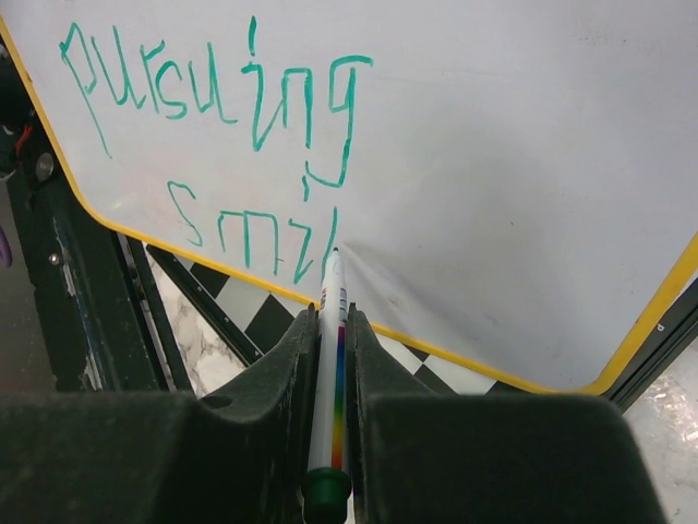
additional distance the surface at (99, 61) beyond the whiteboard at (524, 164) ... 67 mm
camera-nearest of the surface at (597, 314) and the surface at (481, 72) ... the surface at (481, 72)
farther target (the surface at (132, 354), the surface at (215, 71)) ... the surface at (132, 354)
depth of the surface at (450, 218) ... 179 mm
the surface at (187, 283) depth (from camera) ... 328 mm
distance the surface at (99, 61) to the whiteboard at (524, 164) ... 215 mm
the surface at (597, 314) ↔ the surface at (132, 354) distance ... 362 mm
